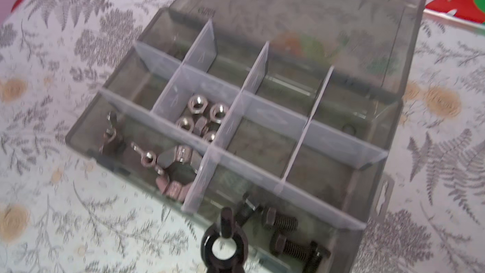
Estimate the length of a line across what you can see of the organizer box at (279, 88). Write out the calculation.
Physical size: about 30.2 cm
Opposite edges: (157, 12), (387, 156)
Size in pixels = sqrt((387 - 157)^2 + (156 - 12)^2) = 271 px
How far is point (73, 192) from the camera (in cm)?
27.9
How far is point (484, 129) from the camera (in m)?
0.261
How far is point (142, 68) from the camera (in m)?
0.306
